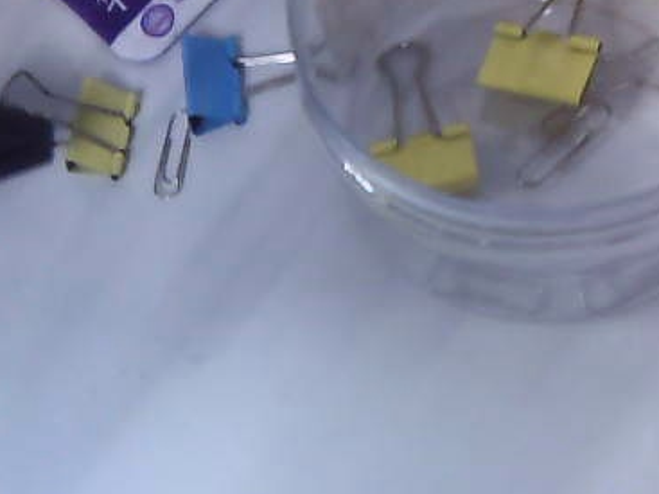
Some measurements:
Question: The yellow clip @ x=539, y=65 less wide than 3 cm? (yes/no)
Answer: Yes

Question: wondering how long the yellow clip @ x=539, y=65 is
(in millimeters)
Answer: 25 mm

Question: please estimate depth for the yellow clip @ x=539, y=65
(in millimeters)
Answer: 199 mm

